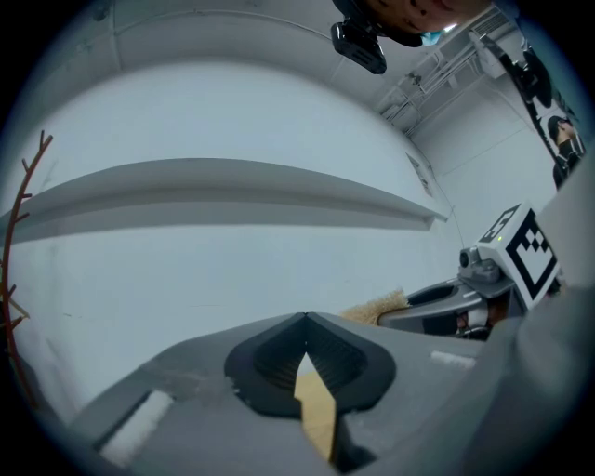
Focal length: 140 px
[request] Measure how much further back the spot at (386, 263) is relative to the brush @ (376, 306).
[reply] Around 610 millimeters deeper.
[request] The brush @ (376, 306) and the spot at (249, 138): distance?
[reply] Roughly 569 millimeters.
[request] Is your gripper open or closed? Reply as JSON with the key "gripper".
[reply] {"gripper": "closed"}
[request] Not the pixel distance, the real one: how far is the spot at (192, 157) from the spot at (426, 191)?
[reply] About 1817 millimeters.
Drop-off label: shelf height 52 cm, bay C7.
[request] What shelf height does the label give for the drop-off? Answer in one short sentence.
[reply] The label gives a shelf height of 52 cm.
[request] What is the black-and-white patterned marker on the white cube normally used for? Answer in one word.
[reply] Tracking
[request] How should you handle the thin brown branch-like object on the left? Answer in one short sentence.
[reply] Grip it gently by its main stem so the thin side twigs don't snap.
